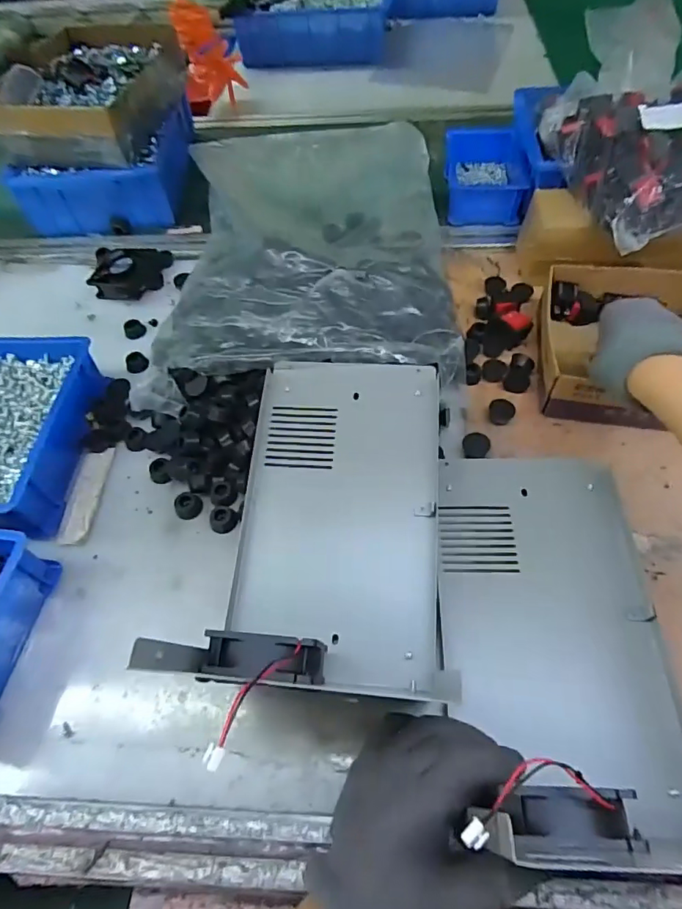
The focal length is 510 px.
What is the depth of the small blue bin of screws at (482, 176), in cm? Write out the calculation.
Opposite edges: (488, 126), (488, 226)
True size ≈ 13.4 cm
Size in pixels = 226 − 126 = 100 px
Depth = focal length × true size ÷ size in pixels = 510 × 13.4 ÷ 100 = 68.3 cm
